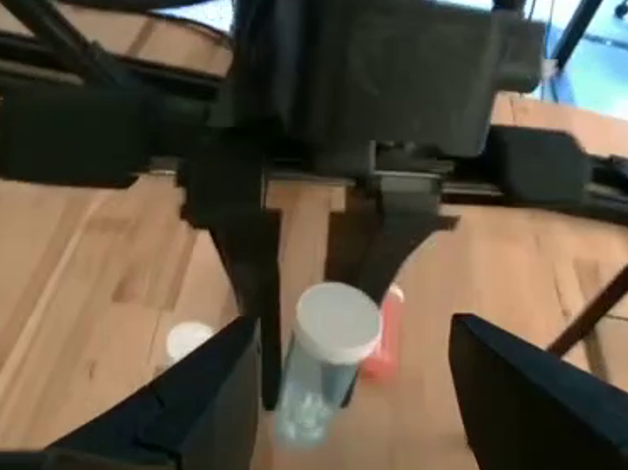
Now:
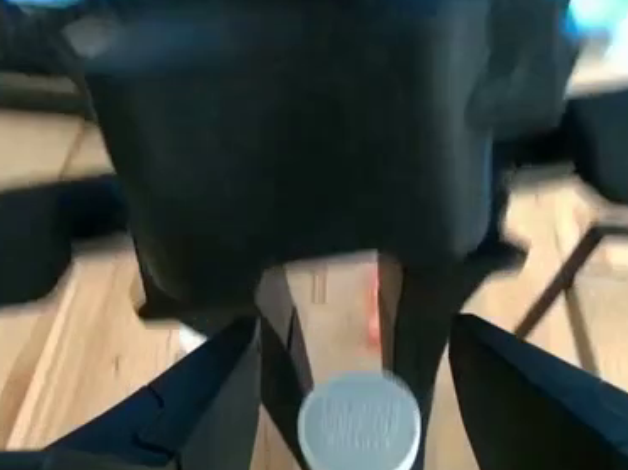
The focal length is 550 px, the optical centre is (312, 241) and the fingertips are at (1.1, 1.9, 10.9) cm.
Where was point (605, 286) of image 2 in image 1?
[627, 332]
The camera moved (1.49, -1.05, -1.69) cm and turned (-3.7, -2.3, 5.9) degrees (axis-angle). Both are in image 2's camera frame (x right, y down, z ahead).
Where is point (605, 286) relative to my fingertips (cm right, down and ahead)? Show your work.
In image 1: (627, 332)
Lens distortion: small
With the camera's turn undone = (627, 332) rotated by (3.7, 2.3, -5.9) degrees = (661, 263)
Parallax in x = 661 − 605 = 56 px
Pixels from centre = 661 − 312 = 349 px
Depth = (focal length × move right − pixels from centre × move ahead) / parallax = (550 × 1.49 − 349 × (-1.69)) / 56 = (819.5 − (-589.81)) / 56 = 1409.31 / 56 = 25.2 cm
Right of the camera = (x − centre x) × depth / focal length = (605 − 312) × 25.2 / 550 = 13.4 cm
Down from the camera = (y − centre y) × depth / focal length = (286 − 241) × 25.2 / 550 = 2.1 cm
From the fingertips = (right, down, depth) − fingertips = (13.4, 2.1, 25.2) − (1.1, 1.9, 10.9) = (12.3, 0.2, 14.3) cm
If I closed now, would that point be between the fingertips? no
